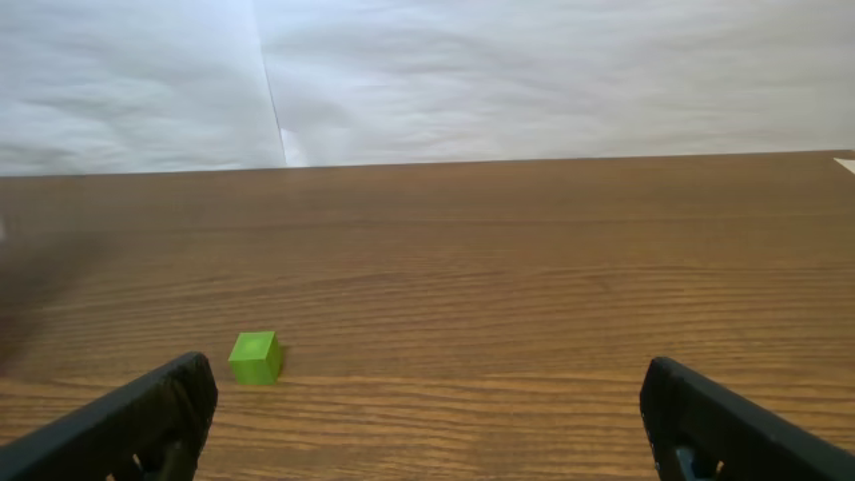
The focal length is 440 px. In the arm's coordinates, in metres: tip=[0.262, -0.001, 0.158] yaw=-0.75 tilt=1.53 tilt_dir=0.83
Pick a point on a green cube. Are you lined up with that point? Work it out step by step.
Green cube: at (257, 353)
Spot straight below the gripper: below the picture
Gap right in the picture ≈ -0.130 m
Gap up in the picture ≈ 0.154 m
Picture right, in the arm's axes = (cos(yaw), sin(yaw)) = (cos(-0.75), sin(-0.75)) = (0.732, -0.682)
Picture up, in the arm's axes = (-sin(yaw), cos(yaw)) = (0.682, 0.732)
Move = gap right × picture right + gap up × picture up = -0.130 × (0.732, -0.682) + 0.154 × (0.682, 0.732) = (0.010, 0.201) m
New position = tip + move = (0.262, -0.001) + (0.010, 0.201) = (0.272, 0.200) m
Distance to move = √(0.010² + 0.201²) = 0.201 m
Lined up (within 0.02 m)? 0.201 ≥ 0.02, so no
